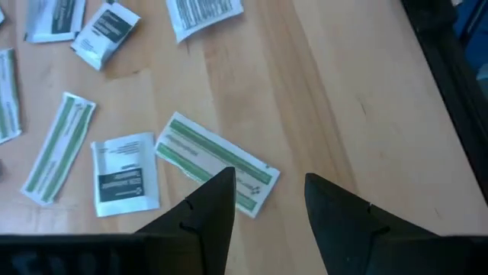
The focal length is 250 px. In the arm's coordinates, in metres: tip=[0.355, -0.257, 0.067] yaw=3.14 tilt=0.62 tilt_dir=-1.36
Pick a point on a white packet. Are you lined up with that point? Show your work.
White packet: at (124, 157)
Spot straight below the gripper: (274, 189)
Offset right in the picture ≈ -0.111 m
Offset up in the picture ≈ 0.025 m
Picture right, in the arm's axes = (cos(yaw), sin(yaw)) = (cos(3.14), sin(3.14)) = (-1.000, 0.002)
Picture up, in the arm's axes = (-sin(yaw), cos(yaw)) = (-0.002, -1.000)
Move = offset right × picture right + offset up × picture up = -0.111 × (-1.000, 0.002) + 0.025 × (-0.002, -1.000) = (0.111, -0.025) m
New position = tip + move = (0.355, -0.257) + (0.111, -0.025) = (0.466, -0.282) m
Length of the move = √(0.111² + (-0.025)²) = 0.114 m
Lined up (within 0.02 m)? 0.114 ≥ 0.02, so no
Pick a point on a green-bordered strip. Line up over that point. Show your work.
Green-bordered strip: at (206, 143)
Spot straight below the gripper: (274, 189)
Offset right in the picture ≈ -0.046 m
Offset up in the picture ≈ 0.032 m
Picture right, in the arm's axes = (cos(yaw), sin(yaw)) = (cos(3.14), sin(3.14)) = (-1.000, 0.002)
Picture up, in the arm's axes = (-sin(yaw), cos(yaw)) = (-0.002, -1.000)
Move = offset right × picture right + offset up × picture up = -0.046 × (-1.000, 0.002) + 0.032 × (-0.002, -1.000) = (0.046, -0.032) m
New position = tip + move = (0.355, -0.257) + (0.046, -0.032) = (0.401, -0.289) m
Length of the move = √(0.046² + (-0.032)²) = 0.056 m
Lined up before moving (within 0.02 m)? 0.056 ≥ 0.02, so no
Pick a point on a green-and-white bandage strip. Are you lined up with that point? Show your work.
Green-and-white bandage strip: at (11, 131)
Spot straight below the gripper: (274, 189)
Offset right in the picture ≈ -0.226 m
Offset up in the picture ≈ 0.054 m
Picture right, in the arm's axes = (cos(yaw), sin(yaw)) = (cos(3.14), sin(3.14)) = (-1.000, 0.002)
Picture up, in the arm's axes = (-sin(yaw), cos(yaw)) = (-0.002, -1.000)
Move = offset right × picture right + offset up × picture up = -0.226 × (-1.000, 0.002) + 0.054 × (-0.002, -1.000) = (0.226, -0.054) m
New position = tip + move = (0.355, -0.257) + (0.226, -0.054) = (0.581, -0.311) m
Length of the move = √(0.226² + (-0.054)²) = 0.232 m
Lined up (within 0.02 m)? 0.232 ≥ 0.02, so no
